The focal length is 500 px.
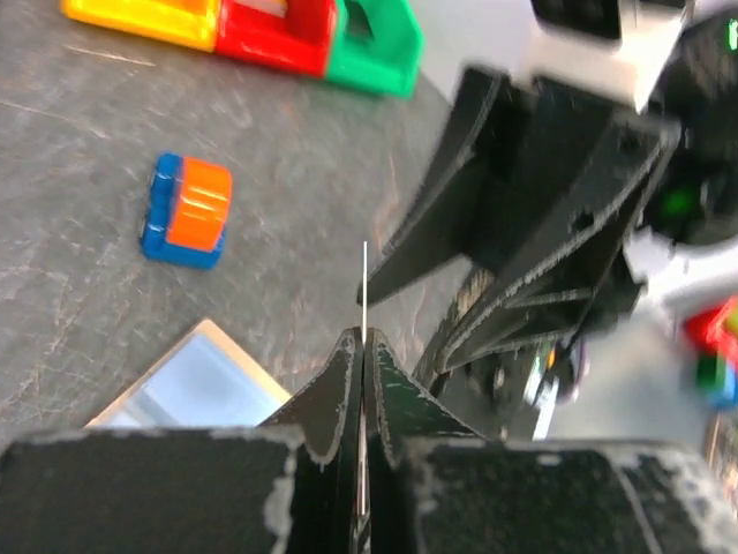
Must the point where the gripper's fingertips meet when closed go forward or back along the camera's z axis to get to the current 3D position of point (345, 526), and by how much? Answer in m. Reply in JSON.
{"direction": "back", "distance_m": 0.090}

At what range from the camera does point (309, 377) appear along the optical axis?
1.323ft

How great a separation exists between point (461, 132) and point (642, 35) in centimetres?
7.9

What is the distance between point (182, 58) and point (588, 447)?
0.54 meters

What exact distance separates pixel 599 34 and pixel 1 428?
368mm

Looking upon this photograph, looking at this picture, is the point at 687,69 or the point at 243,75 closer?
the point at 687,69

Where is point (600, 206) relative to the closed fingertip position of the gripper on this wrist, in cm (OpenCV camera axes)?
(9.0, -4.6, 4.2)

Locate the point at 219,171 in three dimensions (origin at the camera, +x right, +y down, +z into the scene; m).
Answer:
(-0.106, -0.075, 0.354)

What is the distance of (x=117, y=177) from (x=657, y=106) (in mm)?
370

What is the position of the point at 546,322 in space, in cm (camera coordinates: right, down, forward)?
(8.2, 2.1, 23.1)

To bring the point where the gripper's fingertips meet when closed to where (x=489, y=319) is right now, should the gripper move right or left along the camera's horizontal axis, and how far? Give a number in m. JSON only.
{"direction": "right", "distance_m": 0.050}

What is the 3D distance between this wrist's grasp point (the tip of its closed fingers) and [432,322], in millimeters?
361

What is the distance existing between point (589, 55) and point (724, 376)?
27.58 inches

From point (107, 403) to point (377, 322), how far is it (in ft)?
0.76

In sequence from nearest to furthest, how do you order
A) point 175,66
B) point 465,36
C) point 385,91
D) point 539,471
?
point 539,471 → point 175,66 → point 385,91 → point 465,36

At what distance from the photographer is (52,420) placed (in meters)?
0.30

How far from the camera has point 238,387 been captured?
0.36m

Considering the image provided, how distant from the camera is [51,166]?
0.37m

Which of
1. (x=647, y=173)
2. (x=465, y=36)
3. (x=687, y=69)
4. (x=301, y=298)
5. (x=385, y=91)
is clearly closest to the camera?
(x=647, y=173)

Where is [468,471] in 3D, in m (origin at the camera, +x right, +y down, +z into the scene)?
(0.006, 0.012, 0.032)

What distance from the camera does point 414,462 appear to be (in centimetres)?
3.6

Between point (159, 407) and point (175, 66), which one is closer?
point (159, 407)

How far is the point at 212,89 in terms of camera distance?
1.584 ft

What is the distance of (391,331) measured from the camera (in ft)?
1.54

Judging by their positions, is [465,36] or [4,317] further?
[465,36]

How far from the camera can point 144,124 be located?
1.395 ft

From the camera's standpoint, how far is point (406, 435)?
75 mm
